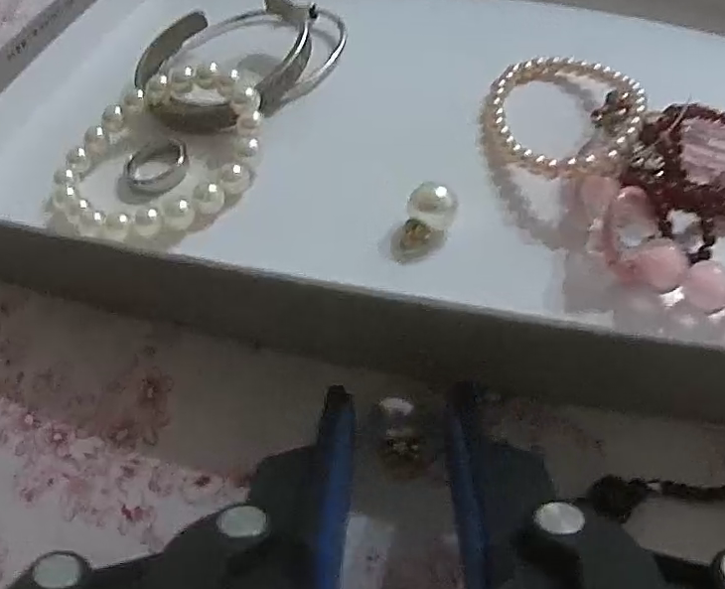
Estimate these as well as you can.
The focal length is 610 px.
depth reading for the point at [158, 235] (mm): 172
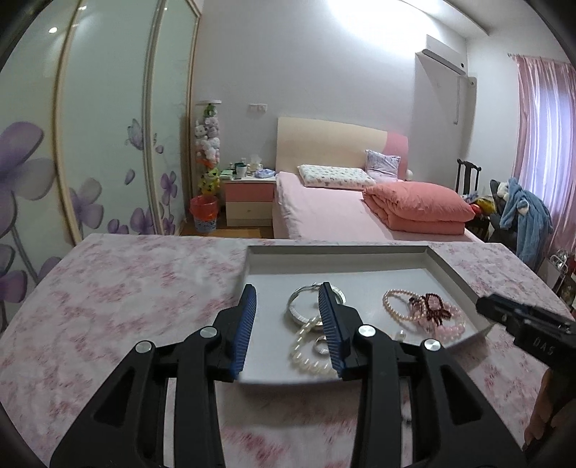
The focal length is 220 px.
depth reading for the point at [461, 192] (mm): 2102
